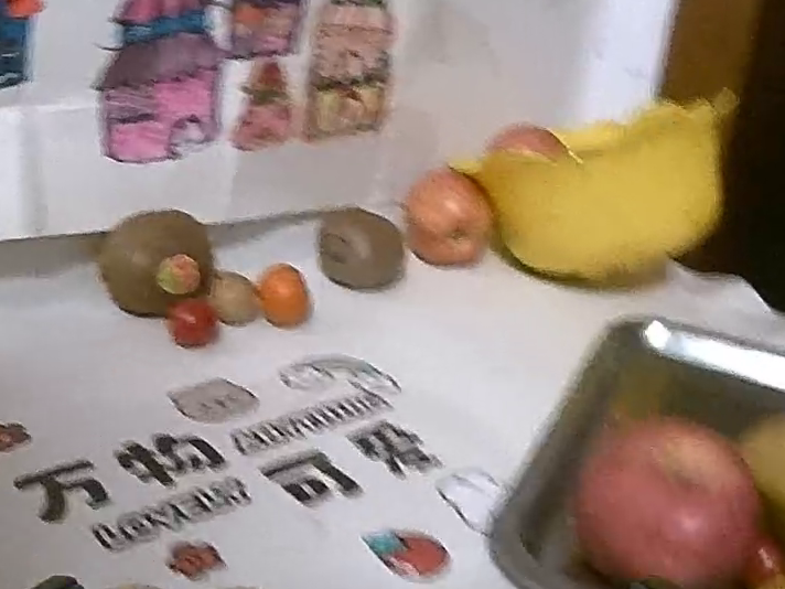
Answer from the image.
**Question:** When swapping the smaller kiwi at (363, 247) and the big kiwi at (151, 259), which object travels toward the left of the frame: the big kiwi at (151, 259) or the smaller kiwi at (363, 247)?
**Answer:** the smaller kiwi

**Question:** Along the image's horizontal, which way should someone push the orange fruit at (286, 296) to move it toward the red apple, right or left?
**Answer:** right

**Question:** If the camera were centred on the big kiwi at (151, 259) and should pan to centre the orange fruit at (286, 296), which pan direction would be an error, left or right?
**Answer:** left

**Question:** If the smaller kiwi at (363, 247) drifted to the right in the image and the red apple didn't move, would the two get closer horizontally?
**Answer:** yes

